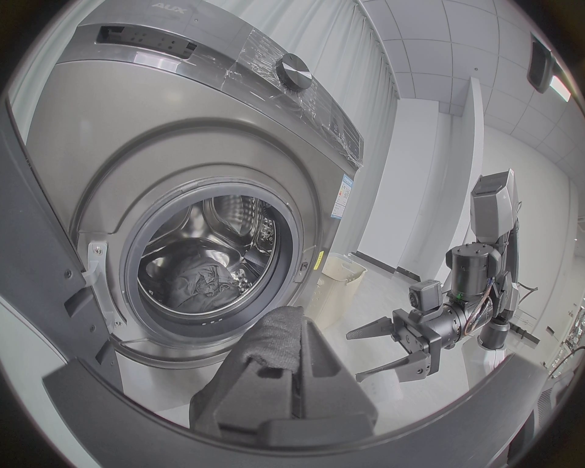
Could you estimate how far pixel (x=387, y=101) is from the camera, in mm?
It's about 1587 millimetres away.
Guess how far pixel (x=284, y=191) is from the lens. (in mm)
279 millimetres, roughly.
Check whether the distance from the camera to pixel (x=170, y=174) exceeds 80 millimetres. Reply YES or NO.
YES.
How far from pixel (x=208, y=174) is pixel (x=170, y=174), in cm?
It's about 4.8 centimetres.
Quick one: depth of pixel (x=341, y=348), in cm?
I'd say 69.2 centimetres.
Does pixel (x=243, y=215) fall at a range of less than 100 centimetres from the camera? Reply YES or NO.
YES.
